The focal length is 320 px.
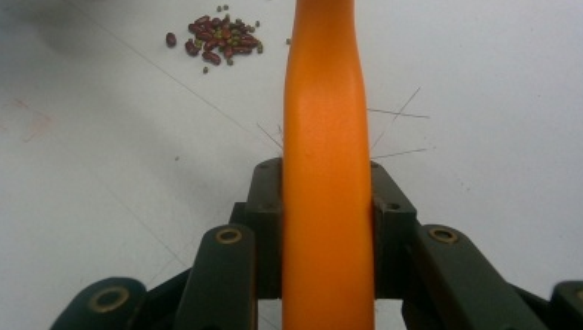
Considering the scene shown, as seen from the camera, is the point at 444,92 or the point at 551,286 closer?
the point at 551,286

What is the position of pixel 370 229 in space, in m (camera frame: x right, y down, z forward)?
(0.019, 0.016, 0.080)

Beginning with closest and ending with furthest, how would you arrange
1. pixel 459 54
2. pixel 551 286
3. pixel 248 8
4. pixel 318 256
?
pixel 318 256 < pixel 551 286 < pixel 459 54 < pixel 248 8

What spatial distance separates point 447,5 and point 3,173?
0.377 meters

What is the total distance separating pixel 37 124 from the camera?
0.777 feet

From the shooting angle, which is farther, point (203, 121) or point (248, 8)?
point (248, 8)

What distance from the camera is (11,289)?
18.3 centimetres

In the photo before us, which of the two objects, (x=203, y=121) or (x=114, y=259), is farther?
(x=203, y=121)

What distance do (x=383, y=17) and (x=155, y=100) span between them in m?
0.206

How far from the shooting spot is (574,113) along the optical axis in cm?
23.3

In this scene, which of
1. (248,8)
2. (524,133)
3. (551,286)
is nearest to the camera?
(551,286)

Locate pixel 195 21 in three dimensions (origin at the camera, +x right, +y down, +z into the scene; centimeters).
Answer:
(-8.5, -12.6, 28.2)

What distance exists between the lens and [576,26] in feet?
0.898

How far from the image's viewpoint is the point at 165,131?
232 mm

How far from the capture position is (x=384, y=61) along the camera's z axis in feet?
0.852

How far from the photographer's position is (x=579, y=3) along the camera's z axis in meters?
0.287

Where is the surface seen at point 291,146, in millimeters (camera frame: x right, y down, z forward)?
(0, -5, 87)

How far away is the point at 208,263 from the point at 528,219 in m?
0.212

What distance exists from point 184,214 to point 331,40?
0.150 meters

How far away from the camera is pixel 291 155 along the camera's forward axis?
87mm

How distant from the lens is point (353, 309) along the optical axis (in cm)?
7.4

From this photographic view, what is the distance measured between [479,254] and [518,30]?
11.45 inches

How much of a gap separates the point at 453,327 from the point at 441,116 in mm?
209
